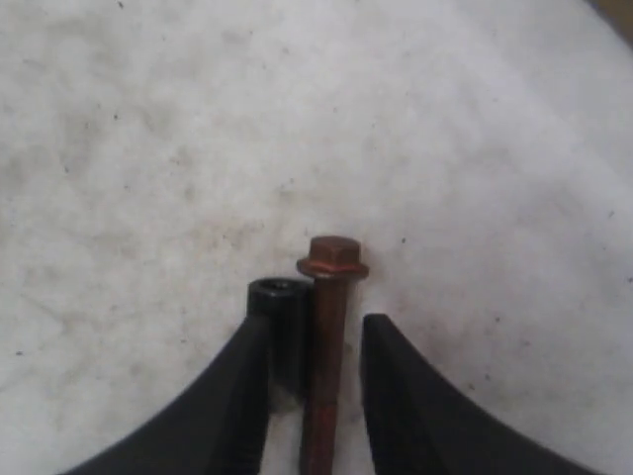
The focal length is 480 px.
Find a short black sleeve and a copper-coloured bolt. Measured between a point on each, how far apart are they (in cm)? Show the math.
Short black sleeve: pixel (280, 332), depth: about 13.1 cm
Copper-coloured bolt: pixel (329, 335), depth: about 13.5 cm
Difference across the image: about 1.4 cm
Depth difference = 13.5 - 13.1 = 0.4 cm
Distance = sqrt(difference across the image^2 + depth difference^2) = sqrt(1.4^2 + 0.4^2) = 1.5 cm
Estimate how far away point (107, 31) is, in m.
0.14
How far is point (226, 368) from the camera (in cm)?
8.9
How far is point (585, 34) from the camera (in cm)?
14.3
